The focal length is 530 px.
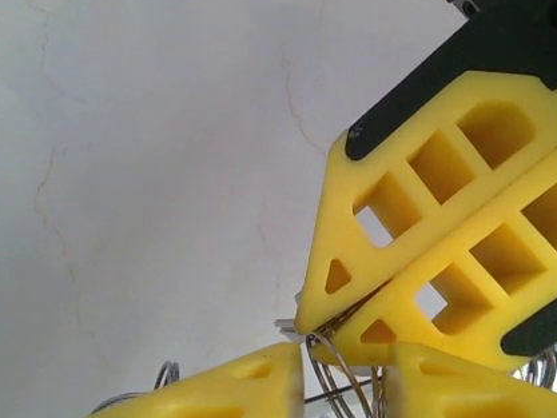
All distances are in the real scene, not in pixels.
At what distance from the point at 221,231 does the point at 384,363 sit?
0.411 m

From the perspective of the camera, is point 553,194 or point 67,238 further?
point 67,238

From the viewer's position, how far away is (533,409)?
0.065 meters

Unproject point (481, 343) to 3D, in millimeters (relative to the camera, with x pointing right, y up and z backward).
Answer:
(35, -23, -89)

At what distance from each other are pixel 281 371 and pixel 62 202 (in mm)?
480

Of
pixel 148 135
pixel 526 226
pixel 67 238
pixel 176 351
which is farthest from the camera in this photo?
pixel 148 135

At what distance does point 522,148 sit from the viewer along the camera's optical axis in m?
0.084

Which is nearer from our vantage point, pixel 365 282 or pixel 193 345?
pixel 365 282

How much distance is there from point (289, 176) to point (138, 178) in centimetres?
14.7

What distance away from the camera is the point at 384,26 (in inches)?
25.20

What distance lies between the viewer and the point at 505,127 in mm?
90

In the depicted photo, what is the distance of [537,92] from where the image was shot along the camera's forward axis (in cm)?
8.2

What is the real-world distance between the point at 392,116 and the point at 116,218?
0.449 meters

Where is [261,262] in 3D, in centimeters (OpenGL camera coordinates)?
(-1.5, -4.8, -48.3)

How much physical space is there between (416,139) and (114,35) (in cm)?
61.0

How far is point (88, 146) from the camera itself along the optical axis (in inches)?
21.54

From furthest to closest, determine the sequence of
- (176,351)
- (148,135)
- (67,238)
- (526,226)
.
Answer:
(148,135), (67,238), (176,351), (526,226)

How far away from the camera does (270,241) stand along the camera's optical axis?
0.493 metres

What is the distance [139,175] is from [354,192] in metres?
0.461

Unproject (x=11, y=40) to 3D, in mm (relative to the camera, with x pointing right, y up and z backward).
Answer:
(-304, 193, -621)

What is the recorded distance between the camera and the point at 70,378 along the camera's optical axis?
436 mm

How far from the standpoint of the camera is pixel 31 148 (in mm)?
545

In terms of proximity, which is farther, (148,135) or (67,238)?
(148,135)
